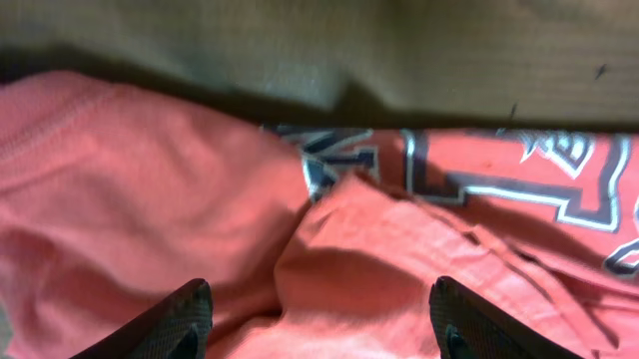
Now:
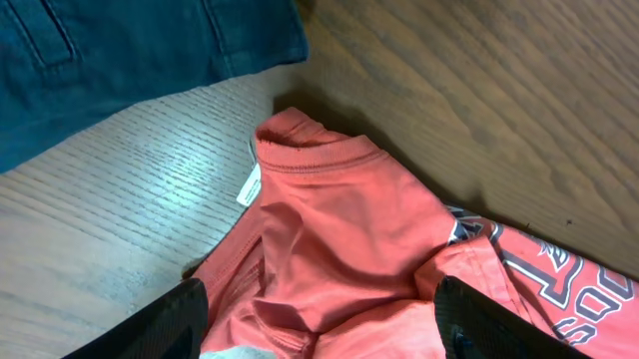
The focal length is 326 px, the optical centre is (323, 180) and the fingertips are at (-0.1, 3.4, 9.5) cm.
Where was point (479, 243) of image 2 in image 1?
[348, 190]
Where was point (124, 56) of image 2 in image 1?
out of view
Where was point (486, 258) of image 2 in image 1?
[379, 209]
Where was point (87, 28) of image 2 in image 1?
out of view
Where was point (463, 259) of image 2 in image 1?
[347, 221]
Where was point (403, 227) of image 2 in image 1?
[214, 202]
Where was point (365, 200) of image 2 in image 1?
[113, 182]
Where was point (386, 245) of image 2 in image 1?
[192, 241]
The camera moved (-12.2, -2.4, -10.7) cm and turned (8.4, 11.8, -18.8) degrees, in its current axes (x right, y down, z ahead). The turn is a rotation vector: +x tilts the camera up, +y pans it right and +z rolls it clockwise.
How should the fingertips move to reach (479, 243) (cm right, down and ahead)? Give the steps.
In image 1: (348, 190)
Lens distortion: small
Corrected for the turn = (348, 190) rotated by (-8.4, -11.8, 18.8) degrees = (269, 235)
Parallax in x = 269 − 479 = -210 px
Pixels from centre = 269 − 323 = -54 px
Depth = (focal length × move right − pixels from centre × move ahead) / parallax = (326 × (-12.2) − (-54) × (-10.7)) / (-210) = (-3977.2 − 577.8) / (-210) = -4555 / (-210) = 21.7 cm
Right of the camera ≈ 10.5 cm
Down from the camera ≈ 4.3 cm
Offset = (right, down, depth) − fingertips = (10.5, 4.3, 21.7) − (-0.1, 3.4, 9.5) = (10.6, 0.9, 12.2) cm
Would closing now pinch that exact spot? no
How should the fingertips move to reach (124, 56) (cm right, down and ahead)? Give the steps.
In image 1: out of view, so can't triangulate
Estimated depth ≈ 13.4 cm
Right of the camera ≈ -8.3 cm
Down from the camera ≈ -5.2 cm
Offset = (right, down, depth) − fingertips = (-8.3, -5.2, 13.4) − (-0.1, 3.4, 9.5) = (-8.2, -8.6, 3.9) cm
Would closing now pinch that exact spot? no
